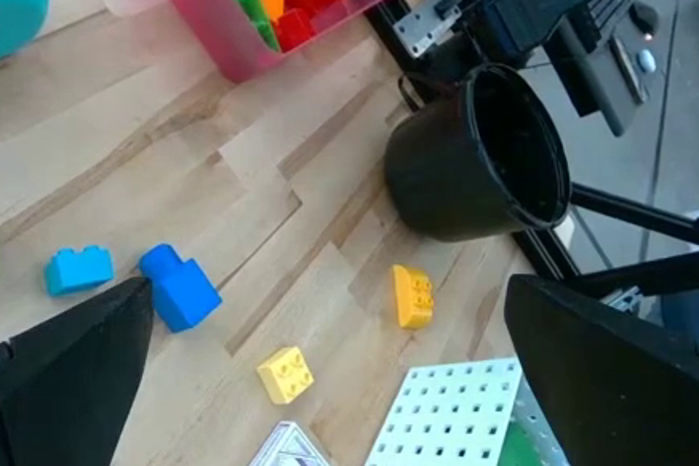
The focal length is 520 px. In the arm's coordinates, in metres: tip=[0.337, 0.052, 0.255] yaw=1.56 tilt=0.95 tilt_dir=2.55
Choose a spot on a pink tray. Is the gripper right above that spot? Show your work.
Pink tray: pixel (231, 53)
Going straight down, the gripper lands at: (33, 377)
Error right in the image ≈ 0.107 m
Error up in the image ≈ 0.274 m
Image right, in the arm's axes = (cos(yaw), sin(yaw)) = (cos(1.56), sin(1.56)) = (0.011, 1.000)
Image up, in the arm's axes = (-sin(yaw), cos(yaw)) = (-1.000, 0.011)
Move = error right * image right + error up * image up = 0.107 * (0.011, 1.000) + 0.274 * (-1.000, 0.011) = (-0.273, 0.110) m
New position = tip + move = (0.337, 0.052) + (-0.273, 0.110) = (0.064, 0.162) m
Distance to move = sqrt((-0.273)^2 + 0.110^2) = 0.294 m
Lined up (within 0.02 m)? 0.294 >= 0.02, so no
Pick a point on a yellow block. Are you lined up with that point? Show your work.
Yellow block: pixel (285, 373)
Going straight down, the gripper lands at: (33, 377)
Error right in the image ≈ 0.174 m
Error up in the image ≈ 0.011 m
Image right, in the arm's axes = (cos(yaw), sin(yaw)) = (cos(1.56), sin(1.56)) = (0.011, 1.000)
Image up, in the arm's axes = (-sin(yaw), cos(yaw)) = (-1.000, 0.011)
Move = error right * image right + error up * image up = 0.174 * (0.011, 1.000) + 0.011 * (-1.000, 0.011) = (-0.009, 0.174) m
New position = tip + move = (0.337, 0.052) + (-0.009, 0.174) = (0.328, 0.226) m
Distance to move = sqrt((-0.009)^2 + 0.174^2) = 0.174 m
Lined up (within 0.02 m)? 0.174 >= 0.02, so no
